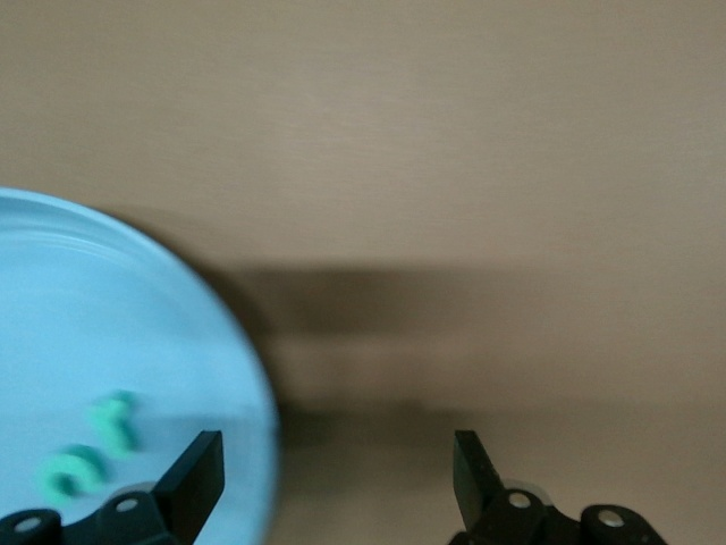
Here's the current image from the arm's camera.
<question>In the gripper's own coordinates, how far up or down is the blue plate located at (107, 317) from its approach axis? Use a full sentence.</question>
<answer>For the arm to point straight at the blue plate located at (107, 317), its up/down shift in the gripper frame is 44 mm up.</answer>
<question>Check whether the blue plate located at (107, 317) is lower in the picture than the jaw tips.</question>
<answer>No.</answer>
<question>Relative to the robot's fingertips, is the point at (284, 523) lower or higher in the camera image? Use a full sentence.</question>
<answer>The point at (284, 523) is lower in the camera image.</answer>
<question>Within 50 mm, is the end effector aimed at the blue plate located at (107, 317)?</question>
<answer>no</answer>
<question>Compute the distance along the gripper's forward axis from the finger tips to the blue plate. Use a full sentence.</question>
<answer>In the gripper's forward direction, the gap from the tips to the blue plate measures 19 mm.</answer>
